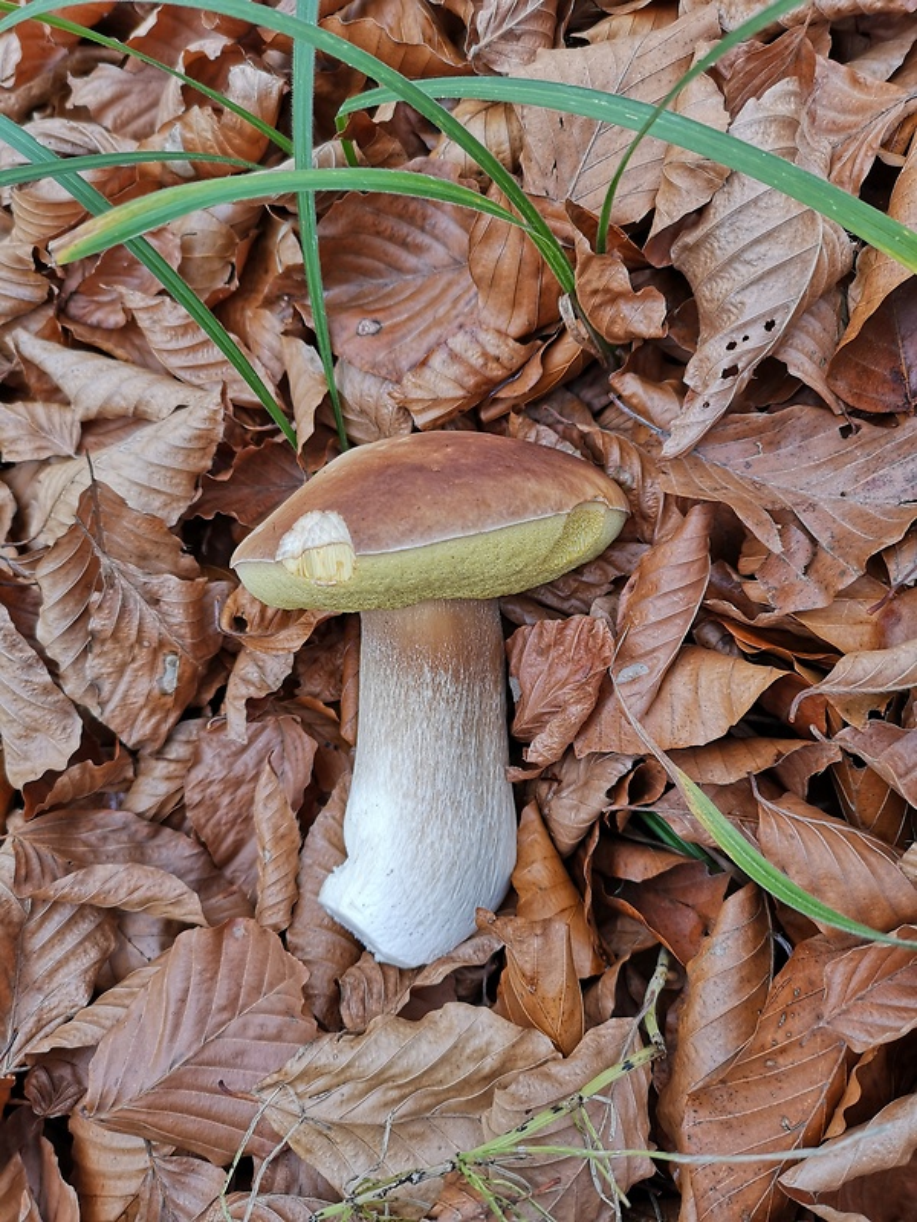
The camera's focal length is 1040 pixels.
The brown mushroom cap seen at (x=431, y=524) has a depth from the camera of 232 millimeters.
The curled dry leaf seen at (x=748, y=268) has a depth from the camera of 262 millimeters.
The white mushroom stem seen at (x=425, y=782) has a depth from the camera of 286 millimeters.
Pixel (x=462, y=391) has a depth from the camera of 302 millimeters.
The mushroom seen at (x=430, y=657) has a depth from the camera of 287 millimeters.
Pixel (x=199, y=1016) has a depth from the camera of 276 millimeters.
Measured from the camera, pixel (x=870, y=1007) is 230 millimeters away.
